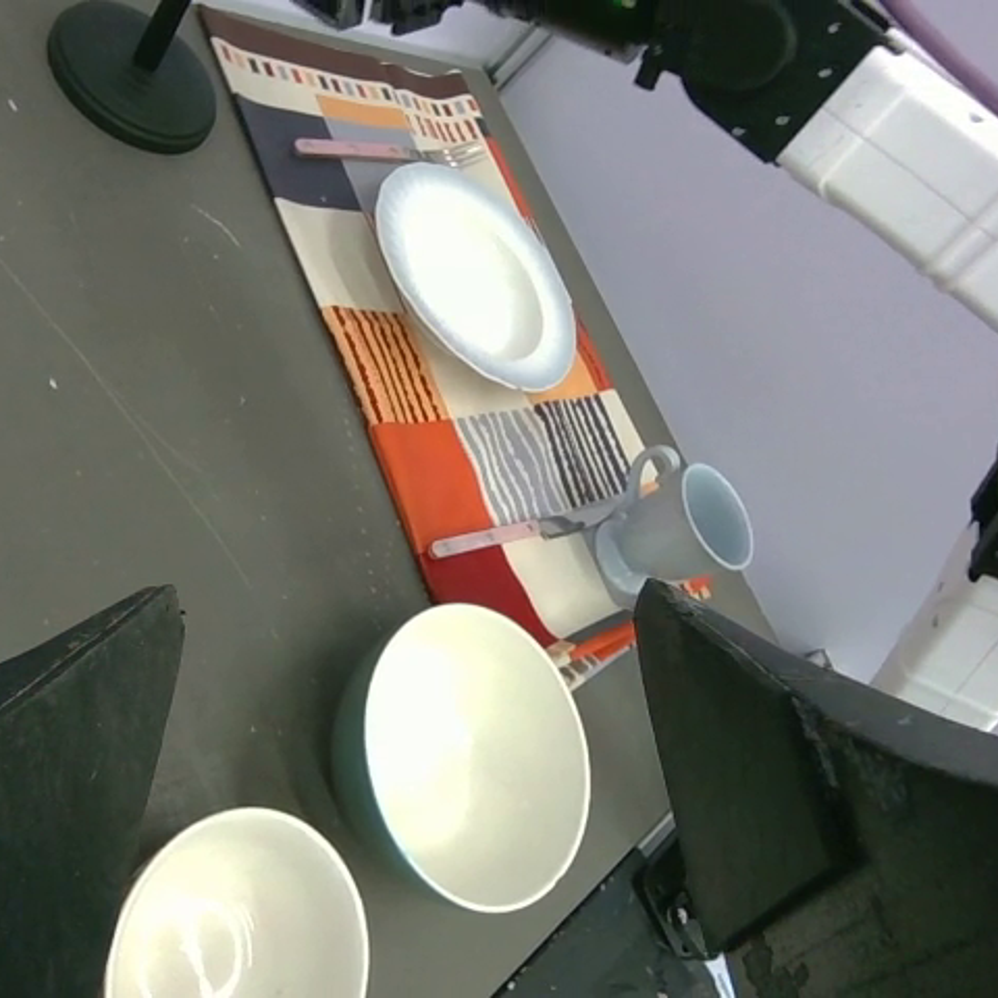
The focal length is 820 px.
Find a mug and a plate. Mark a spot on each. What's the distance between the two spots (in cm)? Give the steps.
Mug: at (676, 531), depth ≈ 60.1 cm
Plate: at (475, 271), depth ≈ 68.3 cm
Difference across the image ≈ 25.8 cm
Depth difference = 68.3 - 60.1 = 8.2 cm
Distance = sqrt(difference across the image^2 + depth difference^2) = sqrt(25.8^2 + 8.2^2) = 27.1 cm
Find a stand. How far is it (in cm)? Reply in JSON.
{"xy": [123, 67], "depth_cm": 52.6}
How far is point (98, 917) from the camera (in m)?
0.112
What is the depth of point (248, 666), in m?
0.438
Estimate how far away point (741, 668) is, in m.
0.101
